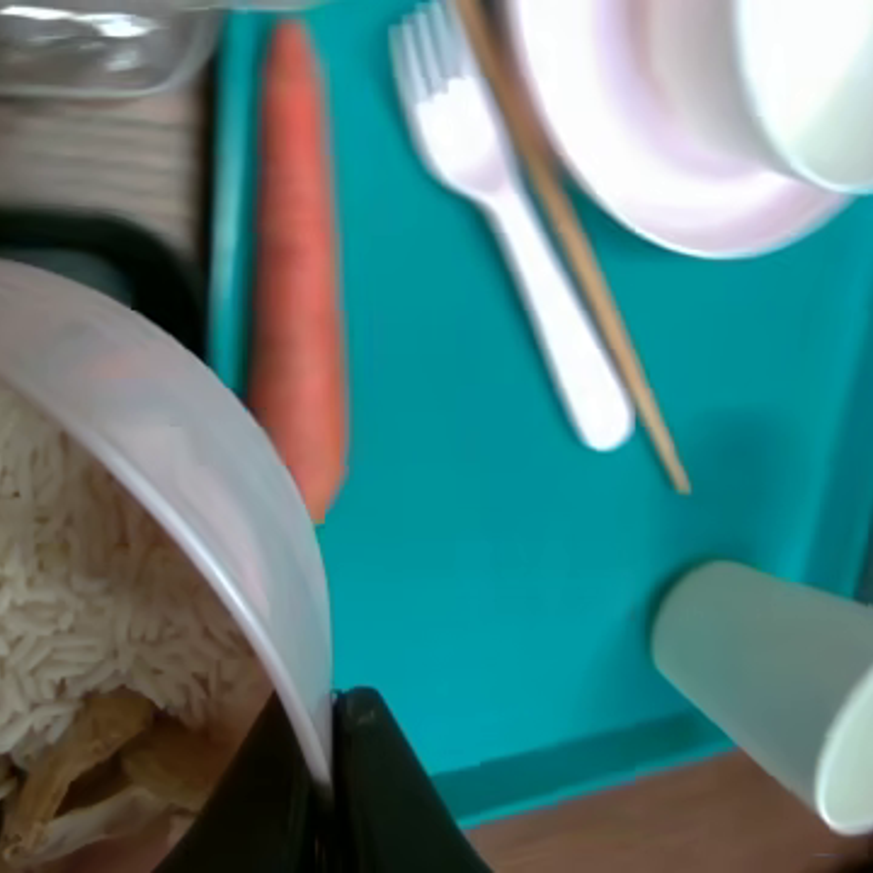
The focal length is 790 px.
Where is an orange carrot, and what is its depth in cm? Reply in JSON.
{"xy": [294, 347], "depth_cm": 20.5}
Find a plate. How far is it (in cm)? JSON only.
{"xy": [699, 202], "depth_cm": 26.8}
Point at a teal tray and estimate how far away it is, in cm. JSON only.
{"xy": [505, 537], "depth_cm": 27.9}
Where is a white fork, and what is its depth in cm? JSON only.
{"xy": [452, 110], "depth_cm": 22.0}
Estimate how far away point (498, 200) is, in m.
0.232
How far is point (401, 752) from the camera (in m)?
0.074
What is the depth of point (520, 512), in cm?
27.9
